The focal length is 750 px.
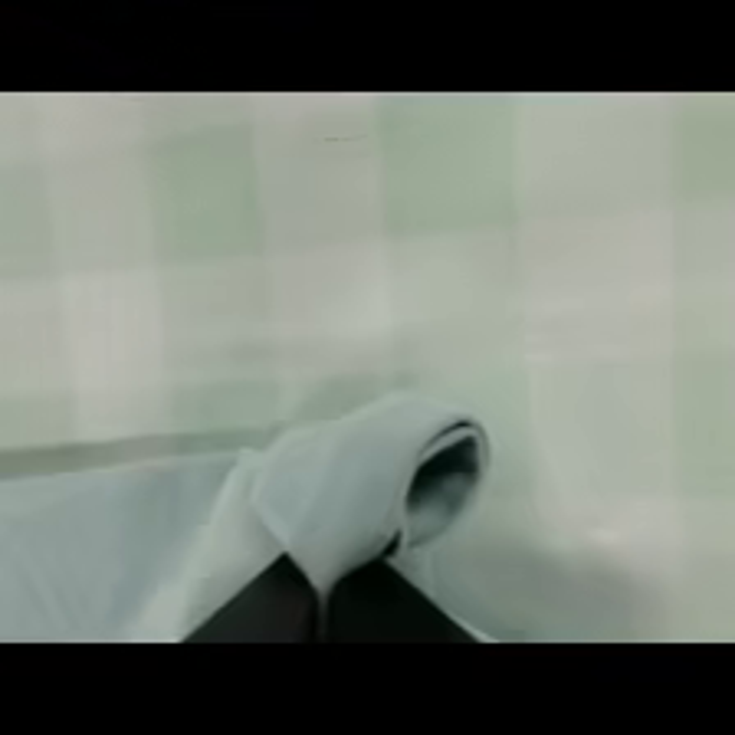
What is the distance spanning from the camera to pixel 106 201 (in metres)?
0.256

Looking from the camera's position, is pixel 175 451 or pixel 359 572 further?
pixel 175 451

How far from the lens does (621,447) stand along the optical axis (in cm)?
21.5

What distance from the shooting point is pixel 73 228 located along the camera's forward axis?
26.1cm

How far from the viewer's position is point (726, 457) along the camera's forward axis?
0.207 m

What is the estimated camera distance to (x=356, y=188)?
0.230m

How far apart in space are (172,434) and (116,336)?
0.040 metres

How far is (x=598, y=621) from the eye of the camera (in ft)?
0.735

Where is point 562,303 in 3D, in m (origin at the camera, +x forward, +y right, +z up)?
(0.216, 0.070, 0.030)

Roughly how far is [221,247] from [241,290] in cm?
1.5

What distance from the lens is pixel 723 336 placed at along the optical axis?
0.669 feet

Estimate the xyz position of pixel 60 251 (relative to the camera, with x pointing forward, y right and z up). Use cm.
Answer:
(26.4, -9.1, 5.5)

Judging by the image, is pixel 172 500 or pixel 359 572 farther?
pixel 172 500

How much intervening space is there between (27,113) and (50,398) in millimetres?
99

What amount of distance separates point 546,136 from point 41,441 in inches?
7.79

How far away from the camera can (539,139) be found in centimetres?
21.3

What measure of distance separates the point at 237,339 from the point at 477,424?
8.2cm

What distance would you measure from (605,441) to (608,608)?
5.0cm

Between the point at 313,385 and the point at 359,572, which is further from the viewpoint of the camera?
the point at 313,385

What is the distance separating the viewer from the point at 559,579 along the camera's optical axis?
22.6 centimetres

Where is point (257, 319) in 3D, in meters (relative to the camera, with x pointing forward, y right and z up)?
(0.245, -0.020, 0.029)
